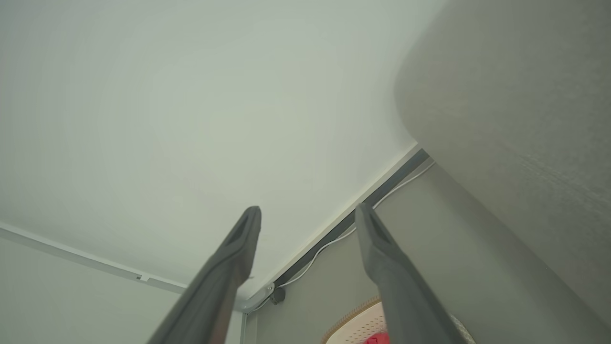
Query: Depth to the point at [60, 113], please.
Result: 21.0 inches.
Query: What distance is the point at [92, 40] from the camera at?
Result: 18.1 inches.
Query: depth of the point at [428, 109]
Result: 12.4 inches.
Query: need distance the point at [92, 40] to the point at [552, 109]
Result: 28.6 inches.
Query: How far off is the point at [204, 220] from whoever took this picture?
Result: 30.3 inches.
Query: So how far away from us is the point at [64, 126] in this picture?
Result: 21.7 inches.
Query: How far does the point at [470, 90] lie from the point of view of this shot?
Result: 9.7 inches.
